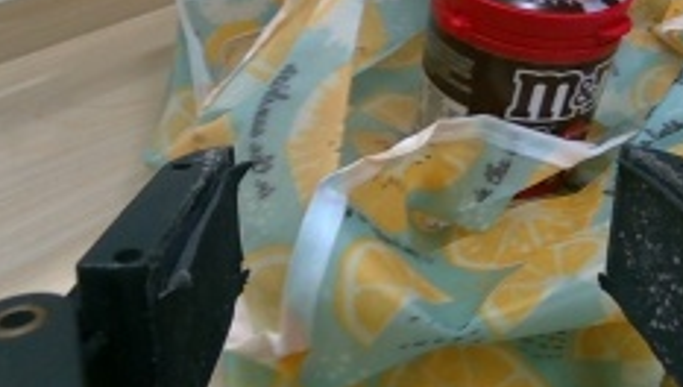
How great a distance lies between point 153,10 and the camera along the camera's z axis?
31.9 cm

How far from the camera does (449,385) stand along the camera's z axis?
156 millimetres

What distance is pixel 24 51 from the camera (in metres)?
0.286

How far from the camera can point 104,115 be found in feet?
0.840

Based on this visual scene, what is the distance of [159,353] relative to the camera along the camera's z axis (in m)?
0.073

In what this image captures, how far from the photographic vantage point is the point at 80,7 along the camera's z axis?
31.5cm

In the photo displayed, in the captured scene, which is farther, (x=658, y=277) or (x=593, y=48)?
(x=593, y=48)

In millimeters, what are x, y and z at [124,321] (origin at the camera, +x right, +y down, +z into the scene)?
(-23, 14, 71)

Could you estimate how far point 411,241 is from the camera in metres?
0.180

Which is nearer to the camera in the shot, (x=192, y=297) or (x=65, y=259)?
(x=192, y=297)

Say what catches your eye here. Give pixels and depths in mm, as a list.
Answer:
- pale ribbon handle (526, 142): 166 mm

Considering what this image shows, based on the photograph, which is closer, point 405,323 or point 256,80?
point 405,323

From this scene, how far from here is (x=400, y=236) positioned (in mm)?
175

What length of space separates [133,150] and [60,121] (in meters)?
0.037

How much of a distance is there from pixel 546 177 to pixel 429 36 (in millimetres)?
69

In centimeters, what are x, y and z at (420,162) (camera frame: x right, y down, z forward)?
(2.2, -0.9, 17.3)

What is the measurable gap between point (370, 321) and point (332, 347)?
0.012 meters

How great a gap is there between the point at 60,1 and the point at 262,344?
0.789 ft
